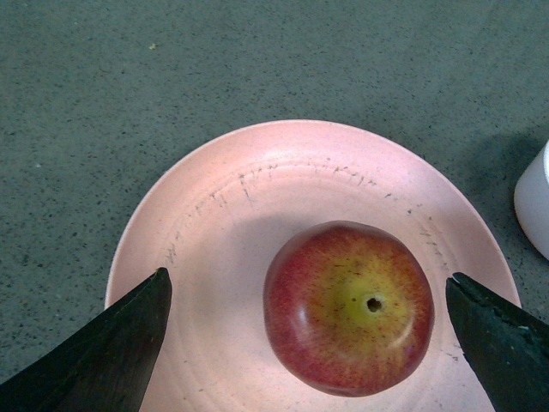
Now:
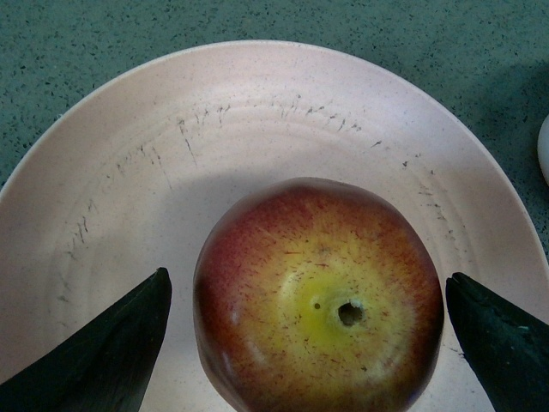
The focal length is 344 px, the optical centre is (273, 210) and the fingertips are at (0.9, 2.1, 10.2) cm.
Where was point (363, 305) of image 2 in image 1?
[382, 299]
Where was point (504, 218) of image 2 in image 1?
[485, 254]
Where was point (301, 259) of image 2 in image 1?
[344, 270]
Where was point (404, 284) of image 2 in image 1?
[407, 287]
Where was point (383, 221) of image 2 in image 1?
[394, 249]
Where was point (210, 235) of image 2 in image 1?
[278, 257]
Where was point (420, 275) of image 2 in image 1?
[417, 282]
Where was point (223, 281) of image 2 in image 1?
[296, 283]
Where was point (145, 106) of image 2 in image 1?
[217, 164]
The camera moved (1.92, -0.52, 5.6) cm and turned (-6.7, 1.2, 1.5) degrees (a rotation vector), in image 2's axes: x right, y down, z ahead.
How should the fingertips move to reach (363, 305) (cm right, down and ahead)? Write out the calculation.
Same point in image 1: (382, 299)
Lens distortion: small
Corrected for the turn = (382, 299) rotated by (6.7, -1.2, -1.5) degrees = (373, 254)
Shift in y = 254 - 305 = -51 px
Pixels from centre = 254 - 210 = 44 px
Depth = (focal length × move down - pixels from centre × move ahead) / shift = (344 × (-0.52) - 44 × 5.6) / (-51) = (-178.88 - 246.4) / (-51) = -425.28 / (-51) = 8.3 cm
Right of the camera = (x - centre x) × depth / focal length = (363 - 273) × 8.3 / 344 = 2.2 cm
Down from the camera = (y - centre y) × depth / focal length = (305 - 210) × 8.3 / 344 = 2.3 cm
Offset = (right, down, depth) - fingertips = (2.2, 2.3, 8.3) - (0.9, 2.1, 10.2) = (1.3, 0.2, -1.9) cm
Between the fingers? yes
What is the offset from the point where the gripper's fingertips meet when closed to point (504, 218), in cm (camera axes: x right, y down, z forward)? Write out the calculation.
Same point in image 1: (485, 254)
Lens distortion: small
Corrected for the turn = (485, 254) rotated by (6.7, -1.2, -1.5) degrees = (474, 208)
Shift in x = 474 - 504 = -30 px
Pixels from centre = 474 - 273 = 201 px
Depth = (focal length × move right - pixels from centre × move ahead) / shift = (344 × 1.92 - 201 × 5.6) / (-30) = (660.48 - 1125.6) / (-30) = -465.12 / (-30) = 15.5 cm
Right of the camera ≈ 10.6 cm
Down from the camera ≈ 0.3 cm
Offset = (right, down, depth) - fingertips = (10.6, 0.3, 15.5) - (0.9, 2.1, 10.2) = (9.7, -1.8, 5.3) cm
Between the fingers? no
